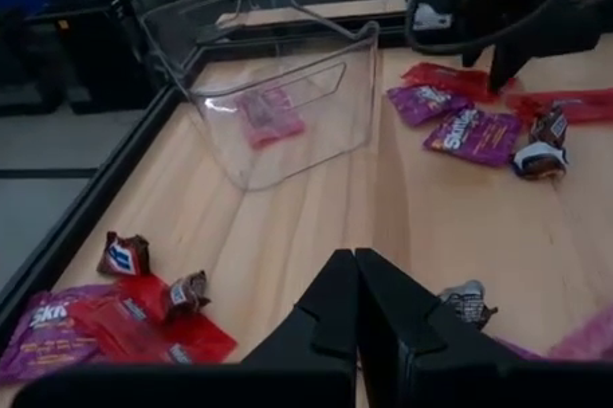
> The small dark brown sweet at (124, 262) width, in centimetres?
Around 3.5 cm across.
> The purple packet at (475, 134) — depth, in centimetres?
38.9 cm from the camera.
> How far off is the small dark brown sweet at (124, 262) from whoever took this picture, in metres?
0.332 m from the camera.
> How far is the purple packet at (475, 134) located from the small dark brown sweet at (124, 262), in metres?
Just about 0.315 m.
